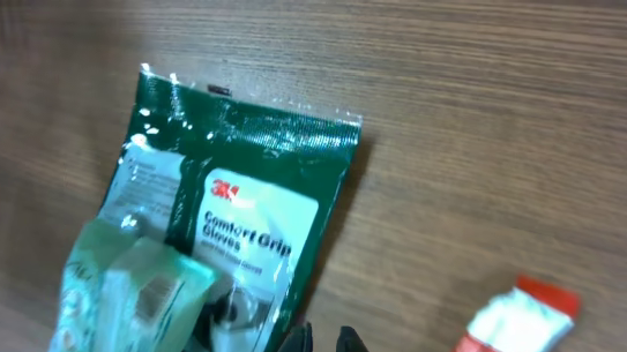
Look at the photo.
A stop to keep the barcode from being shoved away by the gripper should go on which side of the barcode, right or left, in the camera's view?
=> Left.
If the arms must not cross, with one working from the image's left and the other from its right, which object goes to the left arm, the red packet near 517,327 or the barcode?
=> The barcode.
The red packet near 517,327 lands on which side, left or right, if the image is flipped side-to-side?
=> Left.
